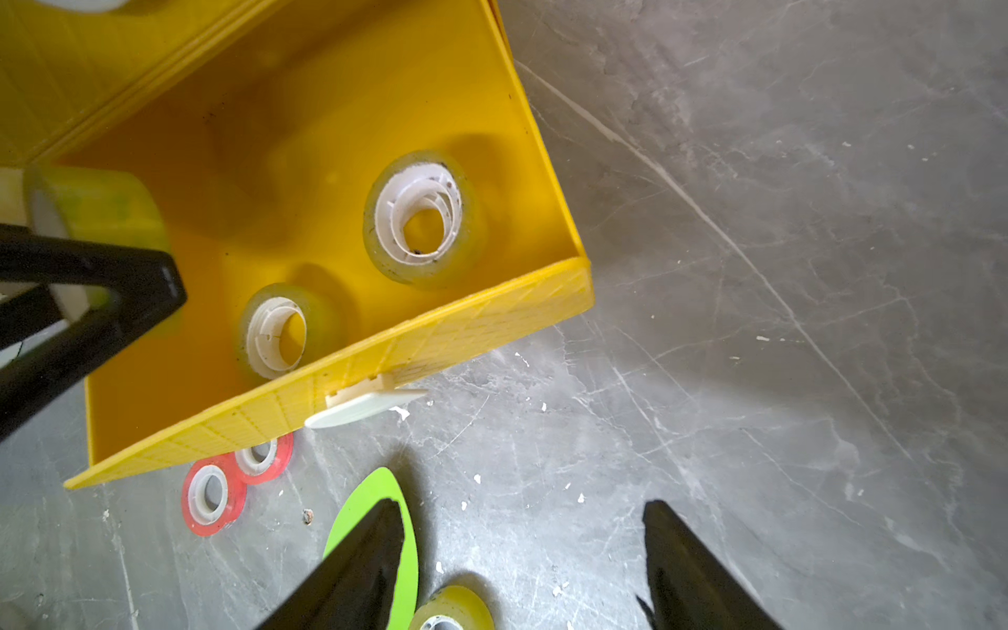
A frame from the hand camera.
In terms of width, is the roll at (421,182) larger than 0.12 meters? no
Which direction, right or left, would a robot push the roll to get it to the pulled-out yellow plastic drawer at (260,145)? left
